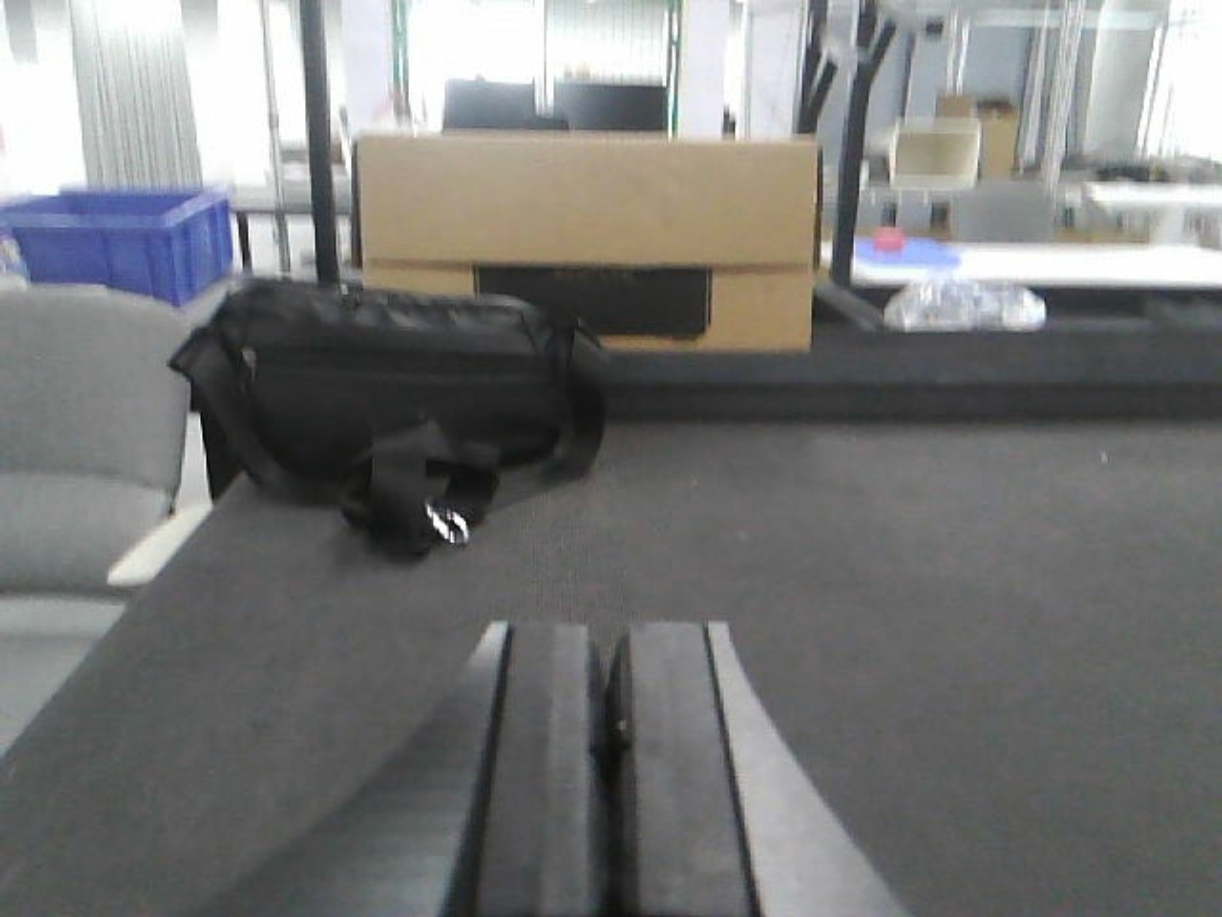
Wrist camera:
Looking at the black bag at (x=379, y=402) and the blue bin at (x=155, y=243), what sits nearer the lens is the black bag.
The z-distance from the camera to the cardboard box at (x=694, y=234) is 92.3 cm.
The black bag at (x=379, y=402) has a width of 33.0 cm.
